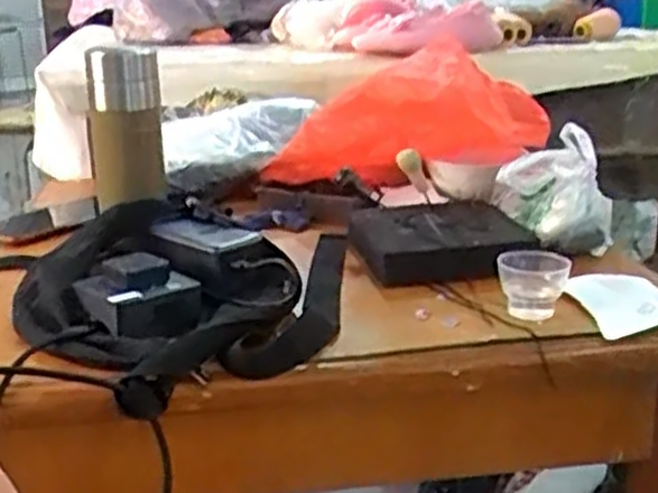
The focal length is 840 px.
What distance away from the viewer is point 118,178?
0.82 meters

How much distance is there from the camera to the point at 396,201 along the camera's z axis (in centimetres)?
85.2

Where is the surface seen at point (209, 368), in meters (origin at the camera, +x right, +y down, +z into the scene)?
(-0.083, 0.084, 0.584)

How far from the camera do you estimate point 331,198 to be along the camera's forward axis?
88.8 cm

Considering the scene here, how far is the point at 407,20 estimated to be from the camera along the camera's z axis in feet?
3.93

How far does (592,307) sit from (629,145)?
0.71 meters

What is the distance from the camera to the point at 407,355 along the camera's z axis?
23.29 inches

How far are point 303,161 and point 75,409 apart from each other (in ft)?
1.52

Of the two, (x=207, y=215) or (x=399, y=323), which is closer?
(x=399, y=323)

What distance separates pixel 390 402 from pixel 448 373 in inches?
1.80

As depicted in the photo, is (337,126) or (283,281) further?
(337,126)

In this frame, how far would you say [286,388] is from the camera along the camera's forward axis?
0.59 metres

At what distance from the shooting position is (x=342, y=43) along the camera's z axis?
4.072 ft

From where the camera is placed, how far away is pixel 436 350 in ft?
1.97

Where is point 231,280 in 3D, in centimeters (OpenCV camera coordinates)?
(-7.8, 2.7, 67.2)

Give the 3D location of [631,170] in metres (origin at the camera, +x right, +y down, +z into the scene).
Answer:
(0.493, -0.123, 1.349)

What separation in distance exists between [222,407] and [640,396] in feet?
1.01

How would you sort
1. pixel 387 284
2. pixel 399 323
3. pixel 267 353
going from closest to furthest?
pixel 267 353, pixel 399 323, pixel 387 284

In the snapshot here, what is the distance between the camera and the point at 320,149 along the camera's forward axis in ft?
3.09

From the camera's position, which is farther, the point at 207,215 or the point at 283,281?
the point at 207,215

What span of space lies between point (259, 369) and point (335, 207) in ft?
1.06

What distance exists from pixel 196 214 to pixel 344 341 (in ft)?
0.67

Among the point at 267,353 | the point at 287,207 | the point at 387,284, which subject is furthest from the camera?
the point at 287,207
